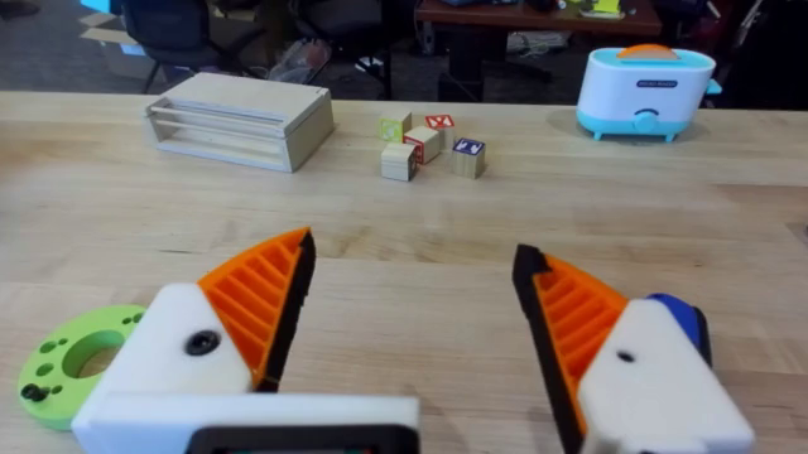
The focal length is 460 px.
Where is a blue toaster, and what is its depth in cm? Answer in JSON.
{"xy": [647, 92], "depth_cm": 51.1}
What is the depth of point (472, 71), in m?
1.497
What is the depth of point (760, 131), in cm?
56.9
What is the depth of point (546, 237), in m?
0.425
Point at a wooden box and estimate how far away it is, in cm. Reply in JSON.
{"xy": [240, 120], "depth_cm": 52.6}
